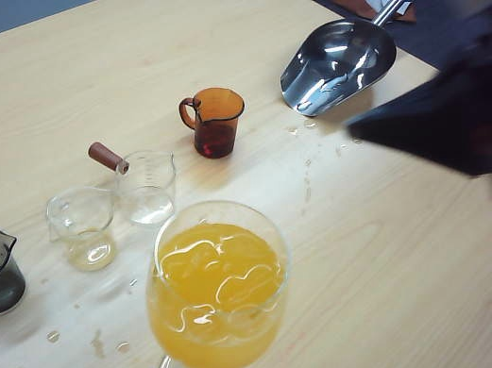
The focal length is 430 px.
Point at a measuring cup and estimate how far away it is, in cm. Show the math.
Position in the image: (79, 214)
Opposite edges: (50, 229), (107, 227)
Size in the image = √((107 − 50)² + (229 − 227)²) = 57 px
Actual size ≈ 6.0 cm
Distance = focal length × actual size ÷ size in the image = 430 × 6.0 ÷ 57 = 45.3 cm
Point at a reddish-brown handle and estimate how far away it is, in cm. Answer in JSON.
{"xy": [98, 151], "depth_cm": 45.6}
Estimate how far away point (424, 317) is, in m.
0.408
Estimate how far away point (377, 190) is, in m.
0.500
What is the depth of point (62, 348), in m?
0.374
